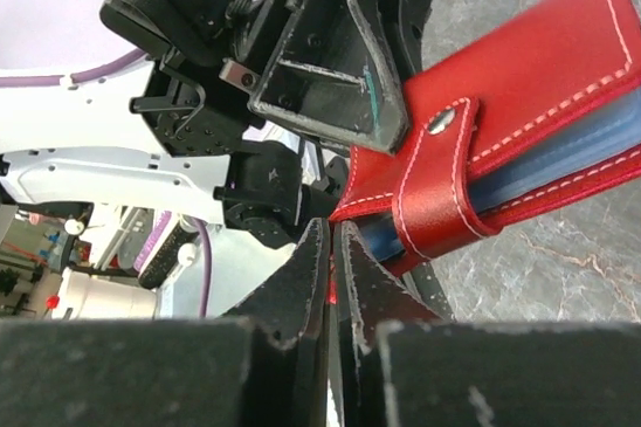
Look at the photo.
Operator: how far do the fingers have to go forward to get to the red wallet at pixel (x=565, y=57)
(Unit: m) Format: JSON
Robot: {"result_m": 0.021}
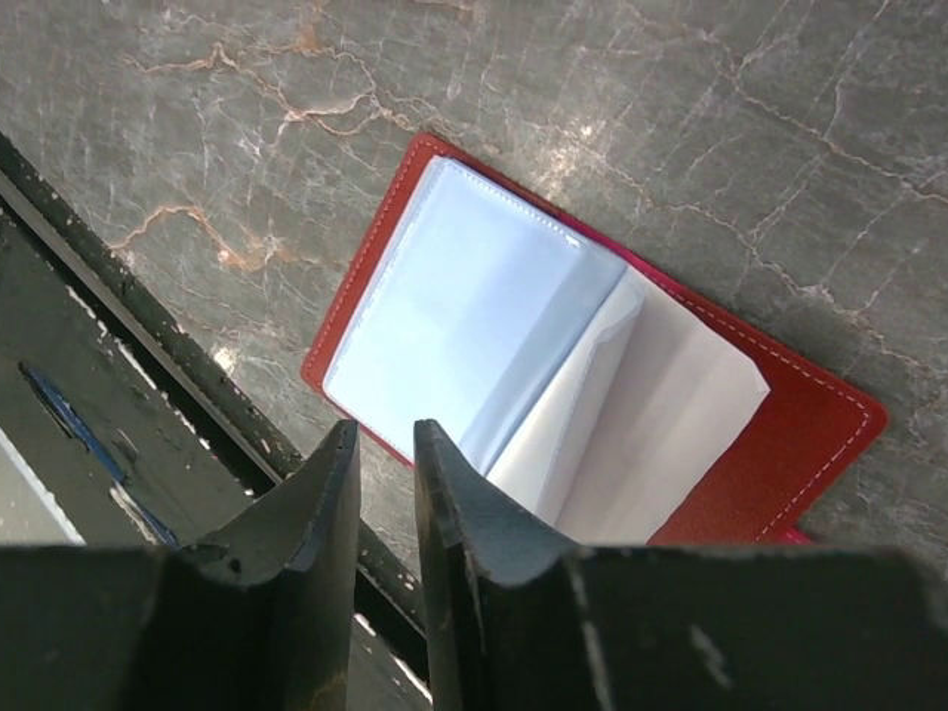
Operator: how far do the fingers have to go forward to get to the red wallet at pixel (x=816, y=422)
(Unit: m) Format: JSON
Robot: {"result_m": 0.010}
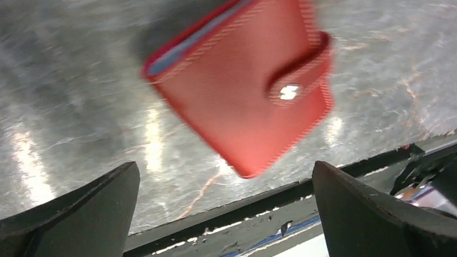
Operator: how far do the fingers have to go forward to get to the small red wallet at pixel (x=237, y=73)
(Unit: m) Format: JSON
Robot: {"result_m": 0.022}
